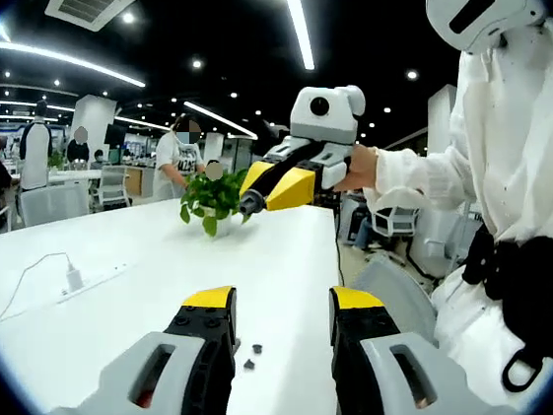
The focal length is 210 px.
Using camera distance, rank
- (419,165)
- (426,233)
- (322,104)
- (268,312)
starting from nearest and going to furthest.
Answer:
(322,104) → (419,165) → (268,312) → (426,233)

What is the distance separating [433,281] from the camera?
1.663 meters

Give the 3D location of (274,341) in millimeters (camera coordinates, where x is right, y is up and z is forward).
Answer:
(-5, -262, 346)

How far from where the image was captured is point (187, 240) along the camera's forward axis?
2.546ft

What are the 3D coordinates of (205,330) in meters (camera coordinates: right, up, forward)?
(-0.028, -0.049, 0.068)

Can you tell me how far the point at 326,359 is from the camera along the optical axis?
30.3 centimetres

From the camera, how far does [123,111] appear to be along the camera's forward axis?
14.096 feet

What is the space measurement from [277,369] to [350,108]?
399 millimetres

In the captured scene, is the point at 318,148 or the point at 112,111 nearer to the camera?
the point at 318,148

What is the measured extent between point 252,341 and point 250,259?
1.229ft

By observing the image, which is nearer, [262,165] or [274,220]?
[262,165]

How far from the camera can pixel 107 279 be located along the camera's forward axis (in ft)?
1.281

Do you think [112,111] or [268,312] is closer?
[268,312]

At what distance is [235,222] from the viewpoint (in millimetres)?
1121

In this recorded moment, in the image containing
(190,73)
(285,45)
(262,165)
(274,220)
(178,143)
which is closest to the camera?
(262,165)

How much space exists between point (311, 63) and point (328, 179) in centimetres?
295.9

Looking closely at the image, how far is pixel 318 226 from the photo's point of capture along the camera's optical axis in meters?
1.284

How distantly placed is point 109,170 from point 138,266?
2.838 meters

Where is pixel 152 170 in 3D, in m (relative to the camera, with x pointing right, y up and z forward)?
(-2.867, 0.839, 4.145)

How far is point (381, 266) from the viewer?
0.433m

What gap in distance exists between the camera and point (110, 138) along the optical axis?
115.32 inches

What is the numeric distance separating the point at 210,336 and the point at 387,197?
303mm

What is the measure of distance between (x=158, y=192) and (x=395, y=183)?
170.1 cm
